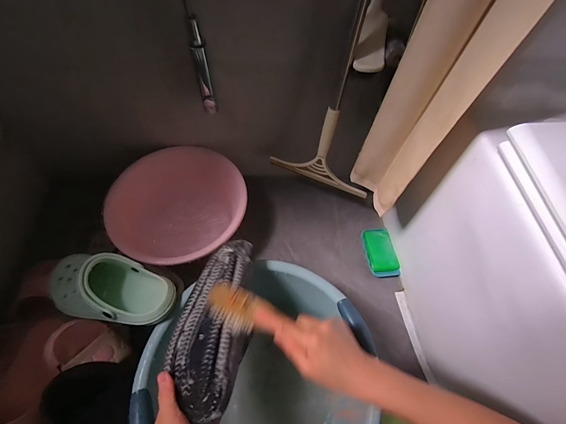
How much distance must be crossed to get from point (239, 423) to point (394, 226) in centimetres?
53.2

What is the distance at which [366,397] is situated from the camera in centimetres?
34.2

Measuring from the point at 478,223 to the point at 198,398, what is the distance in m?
0.45

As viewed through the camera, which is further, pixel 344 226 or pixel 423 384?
pixel 344 226

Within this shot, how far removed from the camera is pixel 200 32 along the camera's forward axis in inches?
17.48

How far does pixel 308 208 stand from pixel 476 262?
0.44 m

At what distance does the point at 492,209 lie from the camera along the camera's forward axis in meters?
0.39

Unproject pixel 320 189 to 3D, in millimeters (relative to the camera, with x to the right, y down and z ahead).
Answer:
(111, -66, 829)

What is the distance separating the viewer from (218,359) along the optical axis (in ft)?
1.20

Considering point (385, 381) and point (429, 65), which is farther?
point (429, 65)

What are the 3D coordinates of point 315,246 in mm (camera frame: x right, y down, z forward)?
(83, 90, 732)

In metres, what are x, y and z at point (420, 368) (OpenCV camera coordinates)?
(0.290, 0.331, 0.598)

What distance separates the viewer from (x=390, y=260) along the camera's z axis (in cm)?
68.1

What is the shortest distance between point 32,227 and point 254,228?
533mm

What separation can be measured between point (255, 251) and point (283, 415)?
0.34 metres

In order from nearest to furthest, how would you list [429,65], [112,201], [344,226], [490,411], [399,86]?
[490,411] < [429,65] < [399,86] < [112,201] < [344,226]

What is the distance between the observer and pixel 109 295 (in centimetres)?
52.8

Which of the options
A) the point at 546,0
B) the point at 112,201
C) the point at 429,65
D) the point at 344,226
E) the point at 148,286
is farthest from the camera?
the point at 344,226

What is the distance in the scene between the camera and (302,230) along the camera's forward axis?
29.79 inches

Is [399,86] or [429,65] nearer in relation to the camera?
[429,65]

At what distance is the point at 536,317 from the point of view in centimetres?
33.2

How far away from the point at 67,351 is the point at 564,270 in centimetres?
69.9

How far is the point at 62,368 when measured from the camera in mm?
455
